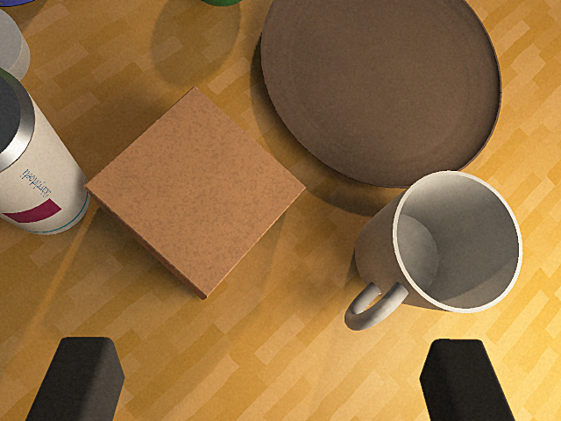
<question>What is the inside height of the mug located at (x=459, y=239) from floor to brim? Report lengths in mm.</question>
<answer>79</answer>
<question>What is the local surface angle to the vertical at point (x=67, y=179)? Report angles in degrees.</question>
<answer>0</answer>
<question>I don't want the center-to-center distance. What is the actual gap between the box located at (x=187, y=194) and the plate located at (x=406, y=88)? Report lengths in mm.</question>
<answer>38</answer>
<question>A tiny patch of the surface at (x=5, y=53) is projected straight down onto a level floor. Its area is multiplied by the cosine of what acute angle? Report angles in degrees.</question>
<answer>0</answer>
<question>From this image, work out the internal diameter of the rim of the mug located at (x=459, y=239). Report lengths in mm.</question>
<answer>80</answer>
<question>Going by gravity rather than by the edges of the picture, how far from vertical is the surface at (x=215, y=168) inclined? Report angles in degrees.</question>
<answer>90</answer>
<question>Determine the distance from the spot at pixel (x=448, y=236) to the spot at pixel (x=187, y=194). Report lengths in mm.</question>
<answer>195</answer>
